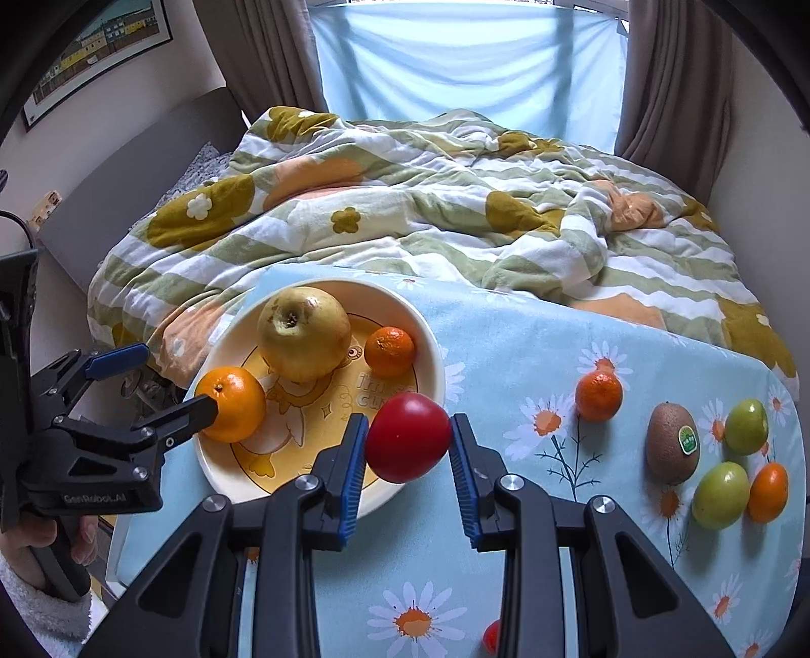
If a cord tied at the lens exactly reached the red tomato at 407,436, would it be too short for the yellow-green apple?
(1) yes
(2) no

1

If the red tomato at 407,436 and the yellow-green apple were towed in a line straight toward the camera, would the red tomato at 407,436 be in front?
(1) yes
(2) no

1

